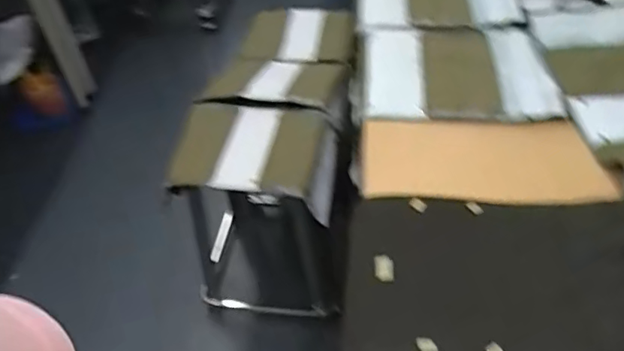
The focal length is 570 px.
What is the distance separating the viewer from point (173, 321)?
2.04 m

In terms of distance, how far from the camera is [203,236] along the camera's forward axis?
1887mm

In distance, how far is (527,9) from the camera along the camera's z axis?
1034mm

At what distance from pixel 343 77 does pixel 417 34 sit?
0.41 meters

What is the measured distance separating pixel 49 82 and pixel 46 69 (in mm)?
58

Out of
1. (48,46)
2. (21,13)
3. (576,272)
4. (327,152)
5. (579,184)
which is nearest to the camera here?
(576,272)

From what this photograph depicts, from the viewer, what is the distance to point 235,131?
1205 mm

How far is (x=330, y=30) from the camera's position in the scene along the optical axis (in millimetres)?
1582

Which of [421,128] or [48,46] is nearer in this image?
[421,128]

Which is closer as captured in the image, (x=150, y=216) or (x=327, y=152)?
(x=327, y=152)

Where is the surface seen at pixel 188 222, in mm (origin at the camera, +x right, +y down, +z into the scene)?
(-401, 151, 1882)

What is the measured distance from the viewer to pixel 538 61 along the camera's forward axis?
92.8 centimetres

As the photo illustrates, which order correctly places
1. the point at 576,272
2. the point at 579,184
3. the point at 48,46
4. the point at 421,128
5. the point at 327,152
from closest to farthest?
the point at 576,272, the point at 579,184, the point at 421,128, the point at 327,152, the point at 48,46

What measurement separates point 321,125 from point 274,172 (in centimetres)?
14.5

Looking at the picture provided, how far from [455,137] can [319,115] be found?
0.43 m

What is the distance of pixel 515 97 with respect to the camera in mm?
878

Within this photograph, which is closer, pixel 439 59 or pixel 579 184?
pixel 579 184

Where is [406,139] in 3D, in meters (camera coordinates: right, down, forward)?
(0.141, -0.054, 0.850)

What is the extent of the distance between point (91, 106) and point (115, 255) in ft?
2.09

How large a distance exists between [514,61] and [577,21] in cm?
17.0

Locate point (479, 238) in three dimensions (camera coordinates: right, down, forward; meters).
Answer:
(0.206, 0.078, 0.707)

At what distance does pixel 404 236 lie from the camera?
0.73 meters

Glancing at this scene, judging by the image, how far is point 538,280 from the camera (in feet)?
2.25
